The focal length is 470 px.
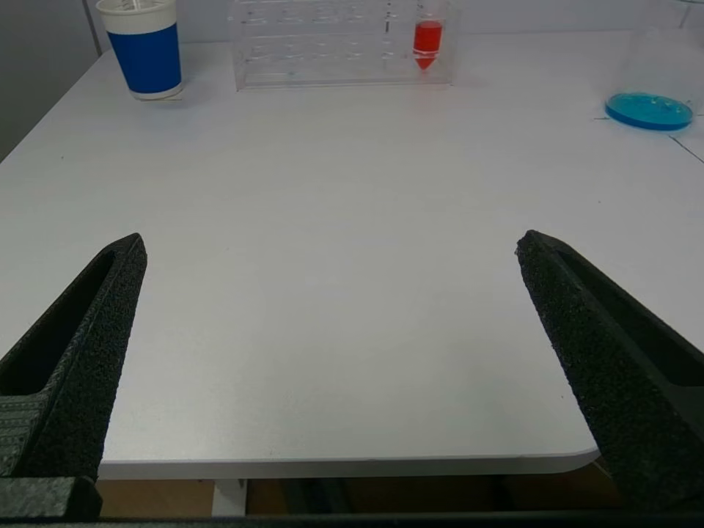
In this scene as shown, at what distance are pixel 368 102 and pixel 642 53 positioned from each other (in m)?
0.250

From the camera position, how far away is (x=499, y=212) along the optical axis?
35.4 centimetres

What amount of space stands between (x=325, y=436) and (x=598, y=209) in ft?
0.863

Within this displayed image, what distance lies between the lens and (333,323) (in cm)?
27.1

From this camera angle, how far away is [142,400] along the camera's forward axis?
0.752 ft

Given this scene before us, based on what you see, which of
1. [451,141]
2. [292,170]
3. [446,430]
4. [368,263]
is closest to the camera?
[446,430]

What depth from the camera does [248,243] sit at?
0.321 metres

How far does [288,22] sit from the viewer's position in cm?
61.7

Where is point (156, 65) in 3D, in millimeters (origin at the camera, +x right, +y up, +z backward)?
(-204, 207, -470)

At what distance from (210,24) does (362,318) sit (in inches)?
21.36

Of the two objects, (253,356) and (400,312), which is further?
(400,312)

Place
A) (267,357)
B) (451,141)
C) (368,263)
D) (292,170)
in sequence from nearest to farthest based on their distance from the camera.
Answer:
(267,357) → (368,263) → (292,170) → (451,141)

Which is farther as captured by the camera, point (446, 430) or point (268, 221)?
point (268, 221)

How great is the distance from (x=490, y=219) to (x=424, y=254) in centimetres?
6.4

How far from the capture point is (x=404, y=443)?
222 mm

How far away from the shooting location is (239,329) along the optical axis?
265 mm

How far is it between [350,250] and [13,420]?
0.852ft

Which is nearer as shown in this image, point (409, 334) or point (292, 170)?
point (409, 334)

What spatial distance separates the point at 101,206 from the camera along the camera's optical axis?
1.134 feet

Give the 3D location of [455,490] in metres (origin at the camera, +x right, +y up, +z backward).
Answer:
(0.050, -0.111, -0.238)

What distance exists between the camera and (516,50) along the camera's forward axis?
0.616m

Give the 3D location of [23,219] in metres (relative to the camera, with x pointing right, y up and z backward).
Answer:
(-0.249, 0.034, -0.332)

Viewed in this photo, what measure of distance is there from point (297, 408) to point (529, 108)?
392 mm
